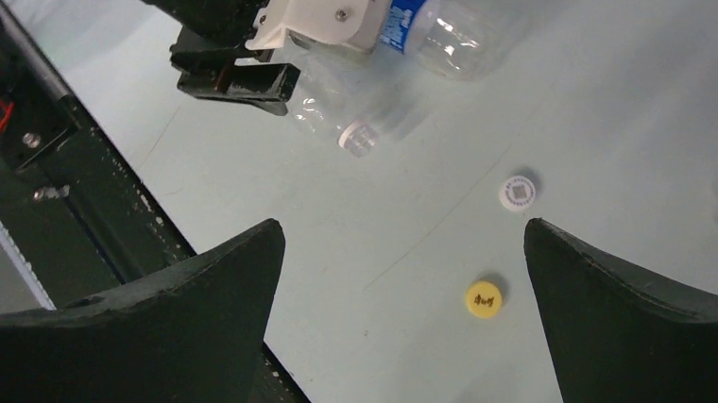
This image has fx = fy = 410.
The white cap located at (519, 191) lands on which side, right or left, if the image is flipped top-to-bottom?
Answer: Right.
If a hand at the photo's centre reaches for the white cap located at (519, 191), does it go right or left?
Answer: Right.
